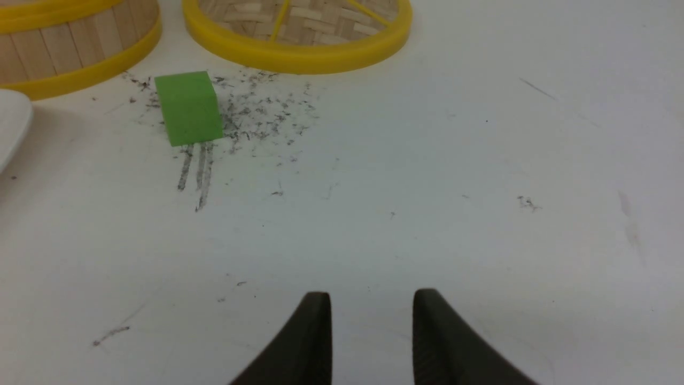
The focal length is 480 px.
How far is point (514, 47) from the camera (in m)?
0.481
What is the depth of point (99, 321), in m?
0.232
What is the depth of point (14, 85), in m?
0.344
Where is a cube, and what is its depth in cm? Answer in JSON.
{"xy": [188, 106], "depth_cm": 31.6}
